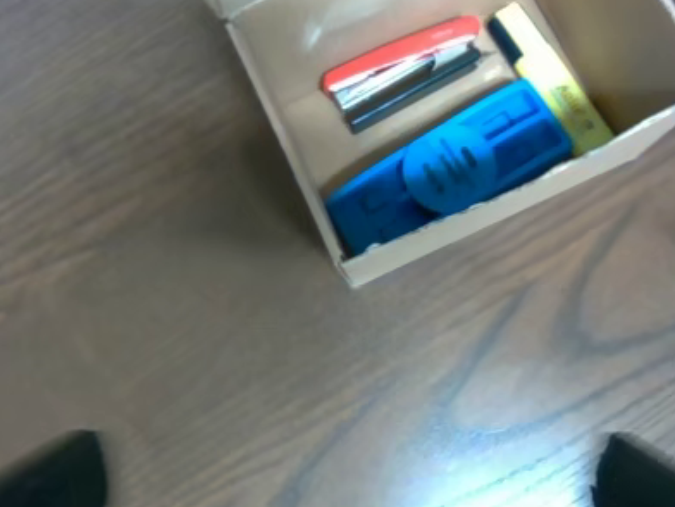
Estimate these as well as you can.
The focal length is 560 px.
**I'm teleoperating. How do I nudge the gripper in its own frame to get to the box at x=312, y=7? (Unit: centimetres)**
For the jaws to reach the box at x=312, y=7, they need to travel 1.7cm to the left, 6.4cm up and 24.7cm forward.

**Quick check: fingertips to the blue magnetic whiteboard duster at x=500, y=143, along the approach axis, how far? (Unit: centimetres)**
Along where the gripper points, the separation between its tips and the blue magnetic whiteboard duster at x=500, y=143 is 25.2cm.

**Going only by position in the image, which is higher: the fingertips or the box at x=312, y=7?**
In the image, the box at x=312, y=7 appears higher than the fingertips.

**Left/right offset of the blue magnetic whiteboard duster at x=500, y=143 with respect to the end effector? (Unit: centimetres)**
Centering the tool tip on the blue magnetic whiteboard duster at x=500, y=143 calls for a sideways translation of 9.0cm to the right.

